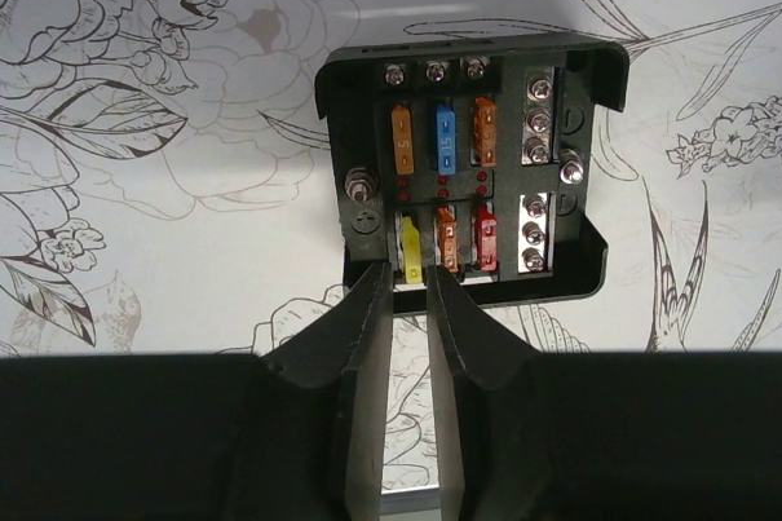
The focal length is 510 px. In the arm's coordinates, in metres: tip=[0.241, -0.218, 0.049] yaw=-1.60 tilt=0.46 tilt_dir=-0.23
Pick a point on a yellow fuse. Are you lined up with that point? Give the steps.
Yellow fuse: pixel (411, 255)
Where the gripper would land: (389, 244)
Error right in the image: about 0.006 m
Error up in the image: about -0.002 m
Image right, in the arm's axes = (cos(yaw), sin(yaw)) = (cos(-1.60), sin(-1.60)) = (-0.029, -1.000)
Image up, in the arm's axes = (-sin(yaw), cos(yaw)) = (1.000, -0.029)
Move = error right * image right + error up * image up = 0.006 * (-0.029, -1.000) + (-0.002) * (1.000, -0.029) = (-0.002, -0.006) m
Goal = tip + move = (0.241, -0.218) + (-0.002, -0.006) = (0.239, -0.224) m
Length of the move = sqrt((-0.002)^2 + (-0.006)^2) = 0.006 m
Lined up (within 0.02 m)? 0.006 < 0.02, so yes
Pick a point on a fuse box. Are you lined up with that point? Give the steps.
Fuse box: pixel (460, 138)
Where the gripper would land: (389, 244)
Error right in the image: about 0.022 m
Error up in the image: about 0.035 m
Image right, in the arm's axes = (cos(yaw), sin(yaw)) = (cos(-1.60), sin(-1.60)) = (-0.029, -1.000)
Image up, in the arm's axes = (-sin(yaw), cos(yaw)) = (1.000, -0.029)
Move = error right * image right + error up * image up = 0.022 * (-0.029, -1.000) + 0.035 * (1.000, -0.029) = (0.034, -0.023) m
Goal = tip + move = (0.241, -0.218) + (0.034, -0.023) = (0.275, -0.241) m
Length of the move = sqrt(0.034^2 + (-0.023)^2) = 0.041 m
Lined up (within 0.02 m)? 0.041 >= 0.02, so no
